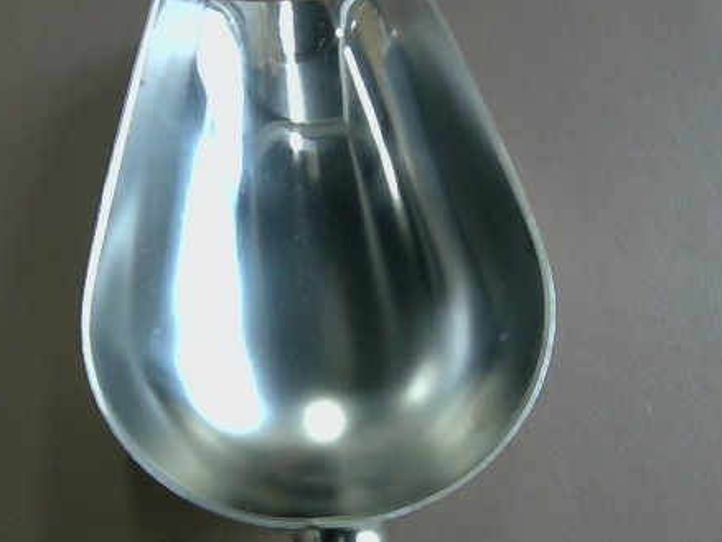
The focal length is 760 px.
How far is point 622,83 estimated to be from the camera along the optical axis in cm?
21.6

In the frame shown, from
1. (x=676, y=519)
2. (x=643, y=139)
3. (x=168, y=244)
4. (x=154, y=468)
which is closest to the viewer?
(x=154, y=468)

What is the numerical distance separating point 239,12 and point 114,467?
0.399 feet

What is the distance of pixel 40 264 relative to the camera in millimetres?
201

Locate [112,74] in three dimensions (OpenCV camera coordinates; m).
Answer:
(-0.070, -0.056, 0.214)

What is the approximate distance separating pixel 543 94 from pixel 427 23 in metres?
0.043

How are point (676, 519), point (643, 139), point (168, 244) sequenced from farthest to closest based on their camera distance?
1. point (643, 139)
2. point (676, 519)
3. point (168, 244)

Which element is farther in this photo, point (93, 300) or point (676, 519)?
point (676, 519)

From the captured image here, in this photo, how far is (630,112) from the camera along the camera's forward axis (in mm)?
214

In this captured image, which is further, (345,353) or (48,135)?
(48,135)

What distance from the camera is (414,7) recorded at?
0.648ft

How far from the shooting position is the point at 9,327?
19.6cm

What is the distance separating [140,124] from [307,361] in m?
0.066

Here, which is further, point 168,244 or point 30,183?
point 30,183

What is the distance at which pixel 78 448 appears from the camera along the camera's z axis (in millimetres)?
189

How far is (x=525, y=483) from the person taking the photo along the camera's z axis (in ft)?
0.625

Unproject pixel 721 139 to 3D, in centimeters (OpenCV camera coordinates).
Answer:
(9.8, -3.6, 21.3)

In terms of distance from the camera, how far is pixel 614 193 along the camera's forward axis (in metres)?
0.209

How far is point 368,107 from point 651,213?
82 millimetres

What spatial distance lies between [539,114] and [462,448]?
10.4 cm

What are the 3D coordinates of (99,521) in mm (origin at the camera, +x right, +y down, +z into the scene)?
(-65, 62, 185)

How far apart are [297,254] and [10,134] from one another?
9.5 cm

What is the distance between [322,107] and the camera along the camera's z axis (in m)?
0.190
